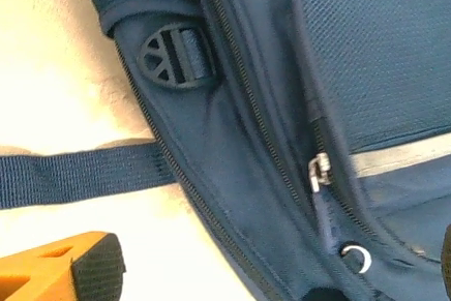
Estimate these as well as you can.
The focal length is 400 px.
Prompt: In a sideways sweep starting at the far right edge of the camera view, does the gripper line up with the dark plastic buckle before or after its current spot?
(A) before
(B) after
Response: (B) after

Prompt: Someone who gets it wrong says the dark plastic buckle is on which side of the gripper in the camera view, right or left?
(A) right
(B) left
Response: (A) right

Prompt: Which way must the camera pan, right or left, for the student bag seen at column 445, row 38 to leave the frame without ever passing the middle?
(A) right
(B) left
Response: (B) left

